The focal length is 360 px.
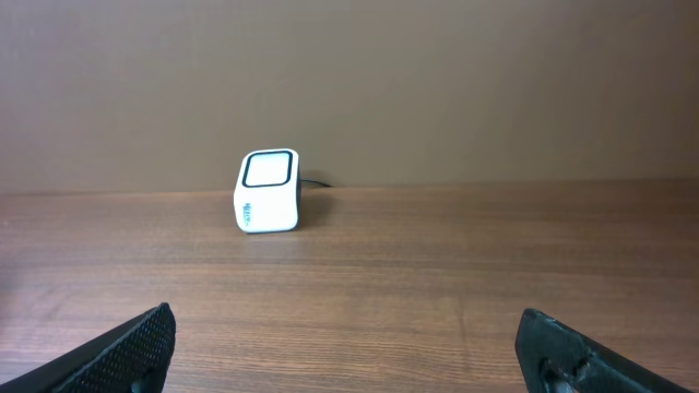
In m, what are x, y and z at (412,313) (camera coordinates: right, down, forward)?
(0.066, 0.118, 0.351)

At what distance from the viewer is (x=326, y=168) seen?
0.638 m

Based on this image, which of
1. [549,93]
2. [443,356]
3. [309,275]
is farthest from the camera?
[549,93]

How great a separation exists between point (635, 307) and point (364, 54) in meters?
0.461

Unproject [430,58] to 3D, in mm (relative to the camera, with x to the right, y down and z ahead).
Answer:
(129, -209, 539)

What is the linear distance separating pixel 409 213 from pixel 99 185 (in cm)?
61.1

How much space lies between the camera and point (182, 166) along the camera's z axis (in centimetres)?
66.5

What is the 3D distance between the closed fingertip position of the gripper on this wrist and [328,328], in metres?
0.265

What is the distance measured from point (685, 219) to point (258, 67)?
65.0cm

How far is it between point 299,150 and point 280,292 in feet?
0.979

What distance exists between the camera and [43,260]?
0.494 m

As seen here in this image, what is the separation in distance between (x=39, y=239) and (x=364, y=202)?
1.684 ft

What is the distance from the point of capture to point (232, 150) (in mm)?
640

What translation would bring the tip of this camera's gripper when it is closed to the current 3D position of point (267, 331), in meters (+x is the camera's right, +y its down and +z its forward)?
(-0.077, 0.097, 0.249)

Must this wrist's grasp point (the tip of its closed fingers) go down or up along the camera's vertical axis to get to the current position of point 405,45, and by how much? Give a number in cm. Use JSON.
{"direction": "up", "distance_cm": 26.2}

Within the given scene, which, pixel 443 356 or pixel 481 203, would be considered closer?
pixel 443 356

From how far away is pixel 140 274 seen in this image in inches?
17.45

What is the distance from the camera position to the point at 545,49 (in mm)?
517

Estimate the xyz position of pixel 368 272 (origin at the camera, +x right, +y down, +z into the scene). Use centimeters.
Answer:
(2.6, 9.1, 41.7)

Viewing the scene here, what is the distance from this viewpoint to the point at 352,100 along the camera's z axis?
58.0 centimetres

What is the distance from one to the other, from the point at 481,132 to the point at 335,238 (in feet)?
0.986

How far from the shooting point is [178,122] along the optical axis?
0.627 meters

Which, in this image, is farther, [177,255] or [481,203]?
[481,203]

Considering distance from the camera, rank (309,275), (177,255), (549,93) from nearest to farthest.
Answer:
(309,275) < (177,255) < (549,93)

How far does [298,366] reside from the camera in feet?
0.997

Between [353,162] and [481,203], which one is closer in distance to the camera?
[481,203]

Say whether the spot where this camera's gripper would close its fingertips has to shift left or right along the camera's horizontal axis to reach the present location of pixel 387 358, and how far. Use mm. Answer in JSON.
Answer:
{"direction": "right", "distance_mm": 36}
